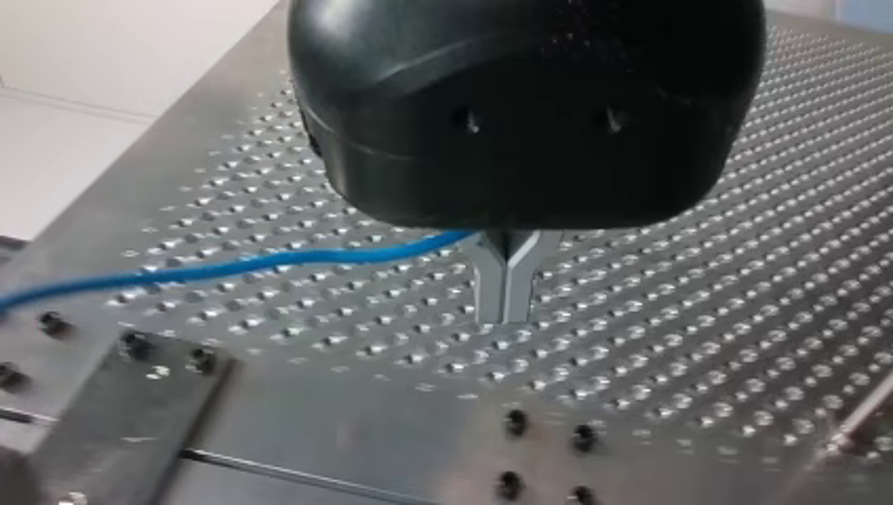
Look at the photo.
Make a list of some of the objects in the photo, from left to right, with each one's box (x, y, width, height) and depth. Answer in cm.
blue cable: [0, 231, 474, 85], 33.5 cm
metal plate: [0, 8, 893, 495], 33.5 cm
black bolt: [0, 362, 23, 27], 26.5 cm
metal plate: [29, 335, 203, 170], 24.9 cm
black bolt: [38, 311, 32, 26], 28.5 cm
black bolt: [118, 330, 34, 30], 28.0 cm
black bolt: [187, 347, 30, 28], 27.9 cm
black bolt: [503, 408, 26, 30], 28.6 cm
black bolt: [571, 425, 27, 27], 28.0 cm

